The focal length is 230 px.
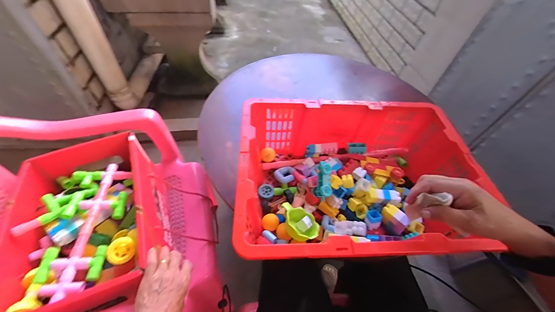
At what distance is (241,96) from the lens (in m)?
0.753

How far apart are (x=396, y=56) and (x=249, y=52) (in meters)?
1.116

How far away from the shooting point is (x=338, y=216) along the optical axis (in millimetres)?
526

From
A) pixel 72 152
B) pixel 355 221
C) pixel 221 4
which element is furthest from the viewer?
pixel 221 4

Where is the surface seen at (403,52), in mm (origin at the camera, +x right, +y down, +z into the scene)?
(804, -660, 1490)

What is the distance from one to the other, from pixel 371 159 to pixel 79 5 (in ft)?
3.917

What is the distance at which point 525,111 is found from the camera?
2.427 feet

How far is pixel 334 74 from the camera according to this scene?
0.863 meters

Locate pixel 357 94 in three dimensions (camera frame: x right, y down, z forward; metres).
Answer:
(0.297, -0.228, 0.869)

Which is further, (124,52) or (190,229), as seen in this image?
(124,52)

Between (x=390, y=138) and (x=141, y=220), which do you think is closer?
(x=141, y=220)

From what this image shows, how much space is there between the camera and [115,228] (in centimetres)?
51.2

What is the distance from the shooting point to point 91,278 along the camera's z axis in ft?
1.327

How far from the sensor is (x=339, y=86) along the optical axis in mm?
876

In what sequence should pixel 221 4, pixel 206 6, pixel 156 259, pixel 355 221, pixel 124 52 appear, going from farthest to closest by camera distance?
1. pixel 221 4
2. pixel 124 52
3. pixel 206 6
4. pixel 355 221
5. pixel 156 259

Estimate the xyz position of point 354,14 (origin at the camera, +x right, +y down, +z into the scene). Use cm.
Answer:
(65.4, -120.2, 197.5)

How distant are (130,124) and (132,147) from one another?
0.430 feet

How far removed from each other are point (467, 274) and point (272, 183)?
0.743 meters

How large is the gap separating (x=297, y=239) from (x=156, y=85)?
4.613 ft

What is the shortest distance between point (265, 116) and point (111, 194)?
398 mm

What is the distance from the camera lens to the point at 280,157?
0.647m

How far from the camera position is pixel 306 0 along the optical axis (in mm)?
2354

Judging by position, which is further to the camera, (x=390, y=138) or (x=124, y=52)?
(x=124, y=52)
